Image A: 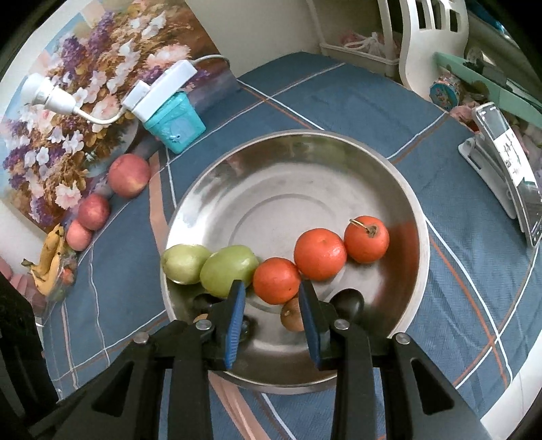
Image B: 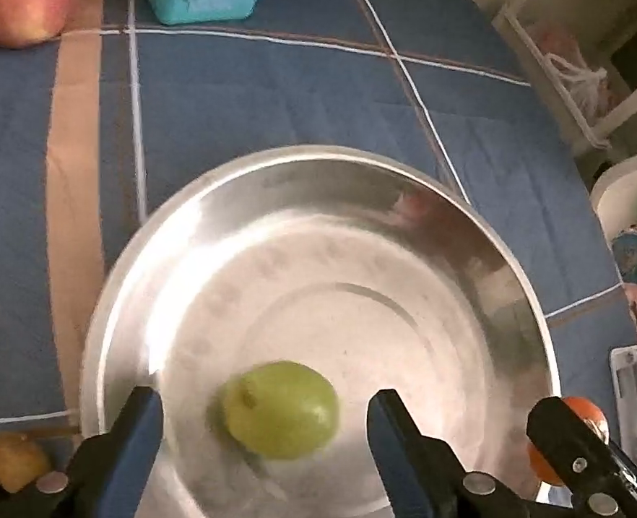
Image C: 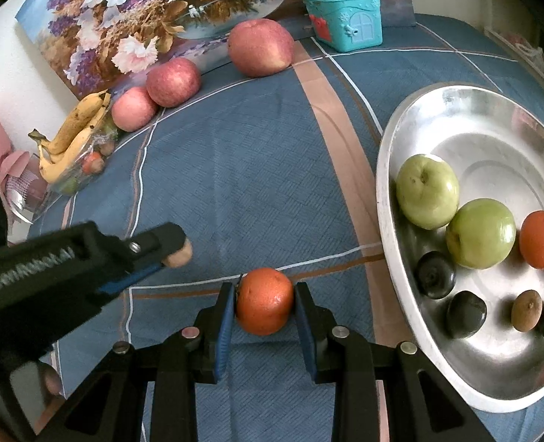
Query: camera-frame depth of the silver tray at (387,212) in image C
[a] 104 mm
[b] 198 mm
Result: a
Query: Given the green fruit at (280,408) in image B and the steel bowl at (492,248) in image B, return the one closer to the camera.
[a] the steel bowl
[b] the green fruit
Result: b
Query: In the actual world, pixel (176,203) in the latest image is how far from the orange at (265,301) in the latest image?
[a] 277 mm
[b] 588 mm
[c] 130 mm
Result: c
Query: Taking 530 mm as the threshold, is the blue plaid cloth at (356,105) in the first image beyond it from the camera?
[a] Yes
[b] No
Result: b
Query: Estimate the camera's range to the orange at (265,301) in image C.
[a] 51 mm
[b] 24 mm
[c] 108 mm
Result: c
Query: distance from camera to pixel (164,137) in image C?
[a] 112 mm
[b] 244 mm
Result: b
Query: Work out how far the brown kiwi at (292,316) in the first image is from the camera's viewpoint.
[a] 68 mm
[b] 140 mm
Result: b
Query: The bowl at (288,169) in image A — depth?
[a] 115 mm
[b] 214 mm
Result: b
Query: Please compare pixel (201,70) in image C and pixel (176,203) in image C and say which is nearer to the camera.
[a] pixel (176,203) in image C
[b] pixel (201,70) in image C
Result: a
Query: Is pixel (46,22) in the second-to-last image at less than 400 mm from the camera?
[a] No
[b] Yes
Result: b
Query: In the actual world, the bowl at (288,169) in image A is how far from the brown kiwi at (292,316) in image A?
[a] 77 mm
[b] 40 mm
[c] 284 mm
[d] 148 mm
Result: d
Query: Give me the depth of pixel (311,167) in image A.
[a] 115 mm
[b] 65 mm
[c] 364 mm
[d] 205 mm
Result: d
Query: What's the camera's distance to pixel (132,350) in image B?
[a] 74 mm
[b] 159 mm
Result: b
